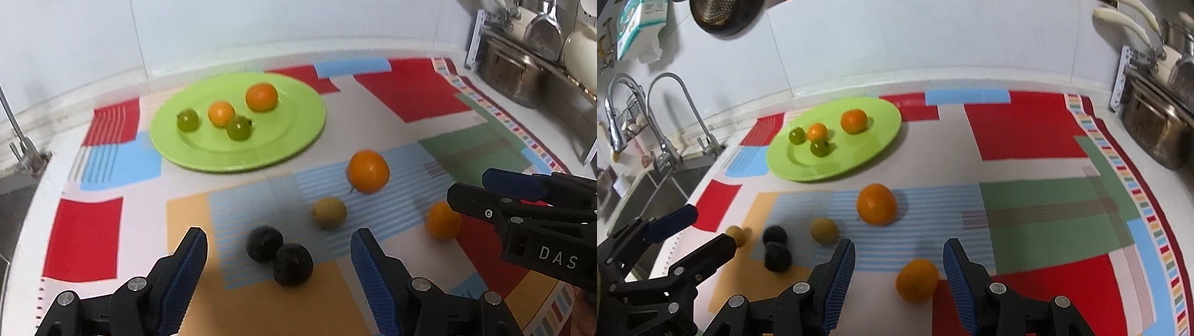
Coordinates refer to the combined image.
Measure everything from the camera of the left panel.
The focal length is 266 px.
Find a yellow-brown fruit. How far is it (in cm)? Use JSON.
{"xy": [330, 211], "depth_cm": 20.4}
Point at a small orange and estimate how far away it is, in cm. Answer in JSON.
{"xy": [443, 219], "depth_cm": 18.7}
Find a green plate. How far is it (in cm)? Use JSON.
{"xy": [295, 129], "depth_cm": 30.3}
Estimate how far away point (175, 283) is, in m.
0.078
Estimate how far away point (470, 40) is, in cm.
50.1
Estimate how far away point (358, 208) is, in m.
0.230
